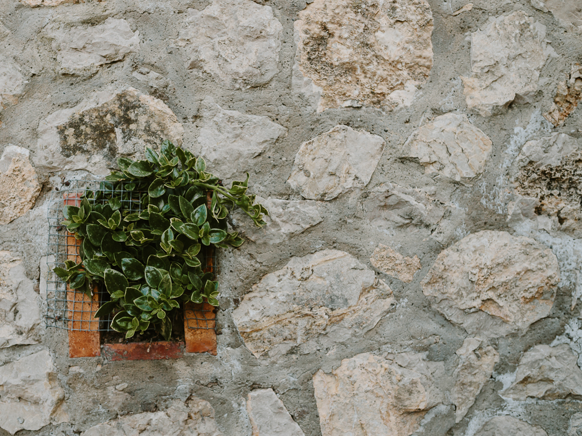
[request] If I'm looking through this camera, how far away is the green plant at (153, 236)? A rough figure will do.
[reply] 102 cm
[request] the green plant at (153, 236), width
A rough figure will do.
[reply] 32 cm
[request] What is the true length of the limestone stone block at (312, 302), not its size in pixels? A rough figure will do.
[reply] 29 cm
